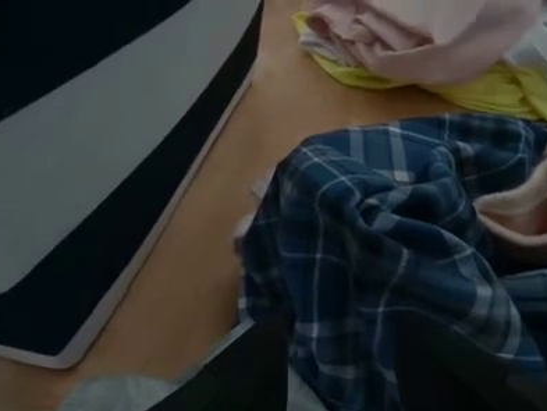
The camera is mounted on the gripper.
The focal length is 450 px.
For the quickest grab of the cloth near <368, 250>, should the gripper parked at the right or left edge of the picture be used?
Right.

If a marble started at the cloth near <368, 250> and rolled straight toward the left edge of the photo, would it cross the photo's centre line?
Yes.

